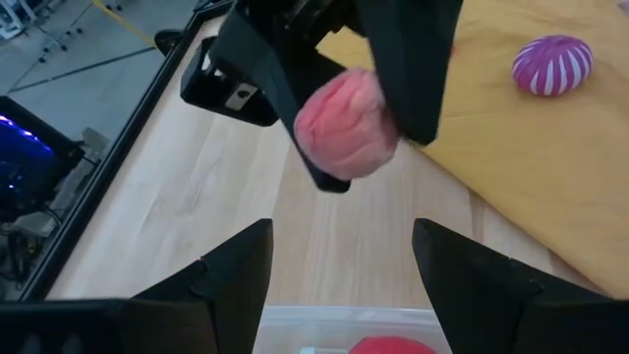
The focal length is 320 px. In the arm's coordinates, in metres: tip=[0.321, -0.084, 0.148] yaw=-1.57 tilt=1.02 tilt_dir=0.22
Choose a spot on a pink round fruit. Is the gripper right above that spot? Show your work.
Pink round fruit: at (346, 137)
Going straight down, the gripper lands at: (392, 310)
Error right in the image ~ 0.012 m (measured in the arm's xy plane; from this camera angle, the point appears left of the landing spot)
Error up in the image ~ 0.005 m
Image right, in the arm's axes = (cos(yaw), sin(yaw)) = (cos(-1.57), sin(-1.57)) = (0.001, -1.000)
Image up, in the arm's axes = (-sin(yaw), cos(yaw)) = (1.000, 0.001)
Move = error right * image right + error up * image up = 0.012 * (0.001, -1.000) + 0.005 * (1.000, 0.001) = (0.005, -0.012) m
Goal = tip + move = (0.321, -0.084) + (0.005, -0.012) = (0.326, -0.096) m
Distance to move = sqrt(0.005**2 + (-0.012)**2) = 0.013 m
Lined up (within 0.02 m)? 0.013 < 0.02, so yes
